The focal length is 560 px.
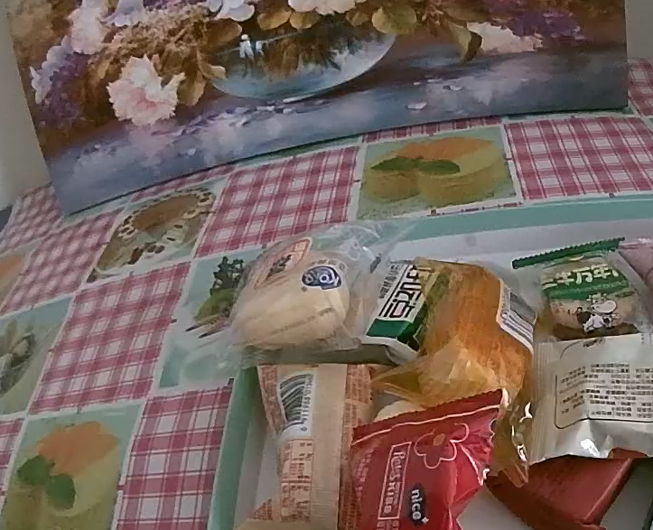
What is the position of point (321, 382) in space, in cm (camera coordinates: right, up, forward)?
(-0.3, -5.2, 24.5)

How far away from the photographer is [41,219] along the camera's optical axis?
62.9 centimetres

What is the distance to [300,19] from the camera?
0.461m

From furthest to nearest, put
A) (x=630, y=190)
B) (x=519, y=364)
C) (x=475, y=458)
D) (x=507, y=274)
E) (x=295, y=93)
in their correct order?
(x=295, y=93)
(x=630, y=190)
(x=507, y=274)
(x=519, y=364)
(x=475, y=458)

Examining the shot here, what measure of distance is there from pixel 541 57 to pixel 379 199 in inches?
7.58

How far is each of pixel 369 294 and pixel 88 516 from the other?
20.7 cm

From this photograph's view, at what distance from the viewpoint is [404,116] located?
1.582 ft

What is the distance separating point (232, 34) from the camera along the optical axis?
18.80 inches

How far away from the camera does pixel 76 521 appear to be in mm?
281

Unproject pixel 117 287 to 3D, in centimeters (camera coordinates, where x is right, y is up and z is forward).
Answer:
(-17.4, -1.0, 43.9)

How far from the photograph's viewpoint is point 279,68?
19.06 inches

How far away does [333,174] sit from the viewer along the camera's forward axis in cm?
45.7

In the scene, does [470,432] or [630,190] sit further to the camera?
[630,190]

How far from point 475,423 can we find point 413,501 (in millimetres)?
33

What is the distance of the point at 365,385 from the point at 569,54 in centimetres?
34.9

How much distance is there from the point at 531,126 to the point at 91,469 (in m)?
0.416

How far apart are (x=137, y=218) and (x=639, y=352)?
1.488ft

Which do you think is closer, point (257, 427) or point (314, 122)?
point (257, 427)

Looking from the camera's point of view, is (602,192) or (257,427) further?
(602,192)

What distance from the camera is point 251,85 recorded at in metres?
0.497

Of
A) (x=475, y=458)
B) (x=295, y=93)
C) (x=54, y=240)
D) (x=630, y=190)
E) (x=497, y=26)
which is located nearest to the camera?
(x=475, y=458)

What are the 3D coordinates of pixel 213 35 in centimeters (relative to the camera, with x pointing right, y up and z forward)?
(-11.5, 21.3, 48.0)

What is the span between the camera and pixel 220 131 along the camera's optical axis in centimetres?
52.1
